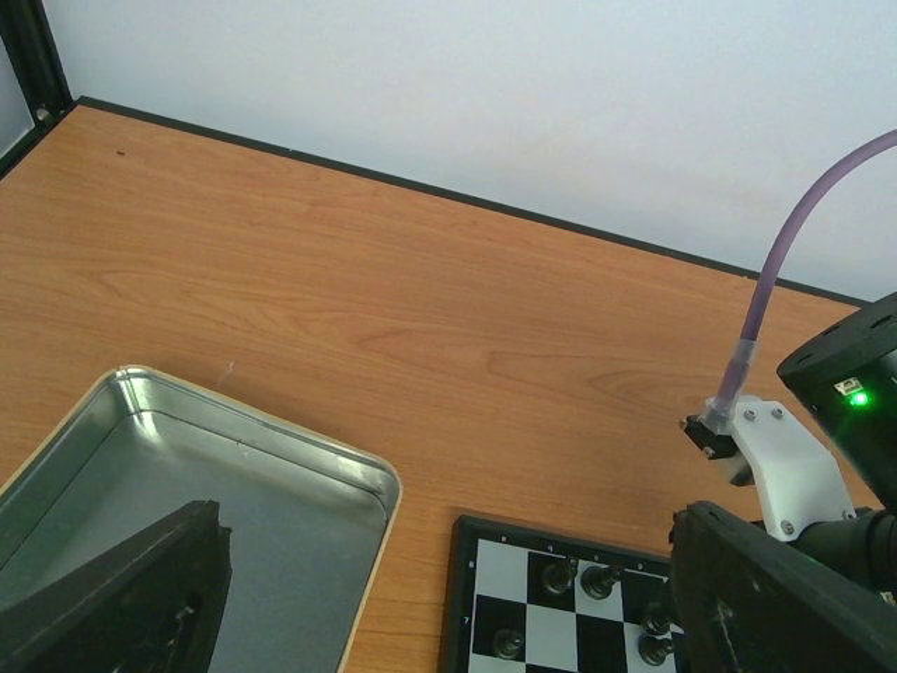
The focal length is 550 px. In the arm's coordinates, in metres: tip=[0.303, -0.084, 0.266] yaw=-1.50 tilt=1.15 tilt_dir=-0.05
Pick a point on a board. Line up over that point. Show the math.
Board: pixel (575, 631)
Spot straight below the gripper: below the image
Offset right in the image ≈ 0.141 m
Offset up in the image ≈ 0.042 m
Image right, in the arm's axes = (cos(yaw), sin(yaw)) = (cos(-1.50), sin(-1.50)) = (0.071, -0.997)
Image up, in the arm's axes = (-sin(yaw), cos(yaw)) = (0.997, 0.071)
Move = offset right · image right + offset up · image up = 0.141 · (0.071, -0.997) + 0.042 · (0.997, 0.071) = (0.052, -0.138) m
Target = tip + move = (0.303, -0.084) + (0.052, -0.138) = (0.355, -0.222) m
Length of the move = √(0.052² + (-0.138)²) = 0.147 m
Lined up already (within 0.02 m)? 0.147 ≥ 0.02, so no
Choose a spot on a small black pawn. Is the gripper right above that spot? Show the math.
Small black pawn: pixel (599, 581)
Spot straight below the gripper: below the image
Offset right in the image ≈ 0.155 m
Offset up in the image ≈ 0.068 m
Image right, in the arm's axes = (cos(yaw), sin(yaw)) = (cos(-1.50), sin(-1.50)) = (0.071, -0.997)
Image up, in the arm's axes = (-sin(yaw), cos(yaw)) = (0.997, 0.071)
Move = offset right · image right + offset up · image up = 0.155 · (0.071, -0.997) + 0.068 · (0.997, 0.071) = (0.079, -0.150) m
Target = tip + move = (0.303, -0.084) + (0.079, -0.150) = (0.382, -0.234) m
Length of the move = √(0.079² + (-0.150)²) = 0.170 m
Lined up (within 0.02 m)? 0.170 ≥ 0.02, so no
